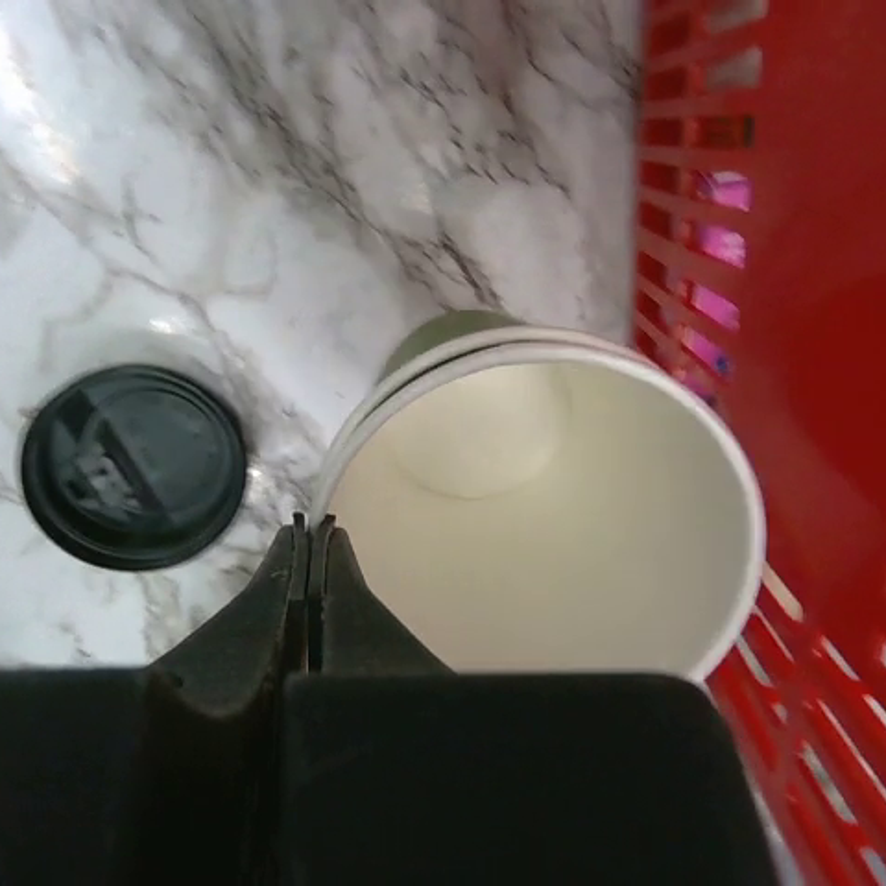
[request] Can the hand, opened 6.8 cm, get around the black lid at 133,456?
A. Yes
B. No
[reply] B.
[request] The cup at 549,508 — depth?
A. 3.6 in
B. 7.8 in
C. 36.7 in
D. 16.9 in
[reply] B.
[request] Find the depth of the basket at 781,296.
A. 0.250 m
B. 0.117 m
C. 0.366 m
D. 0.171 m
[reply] D.
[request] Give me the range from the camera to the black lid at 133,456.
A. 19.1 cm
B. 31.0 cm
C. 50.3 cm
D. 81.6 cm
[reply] B.
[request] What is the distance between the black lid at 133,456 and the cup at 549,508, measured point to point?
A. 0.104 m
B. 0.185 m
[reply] B.
